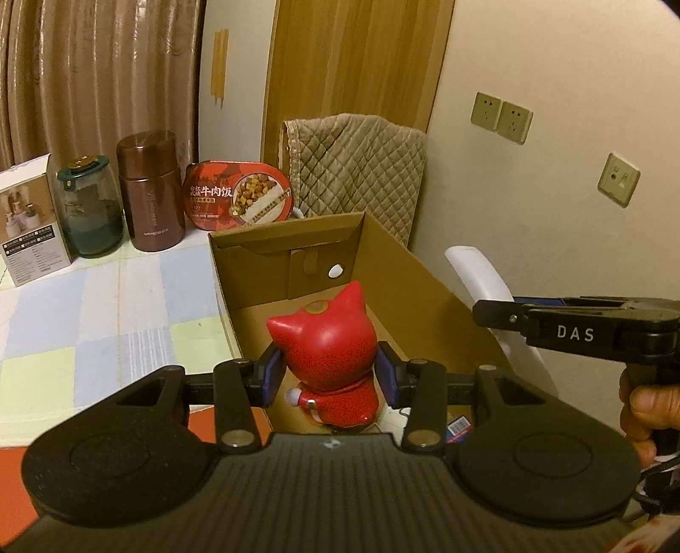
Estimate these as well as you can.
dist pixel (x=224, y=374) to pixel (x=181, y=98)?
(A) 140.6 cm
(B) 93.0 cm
(A)
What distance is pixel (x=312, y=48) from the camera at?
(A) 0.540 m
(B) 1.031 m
(A)
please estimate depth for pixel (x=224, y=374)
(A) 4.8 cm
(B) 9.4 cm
(B)
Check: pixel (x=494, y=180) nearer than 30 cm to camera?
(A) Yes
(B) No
(B)
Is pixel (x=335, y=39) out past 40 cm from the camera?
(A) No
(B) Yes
(B)
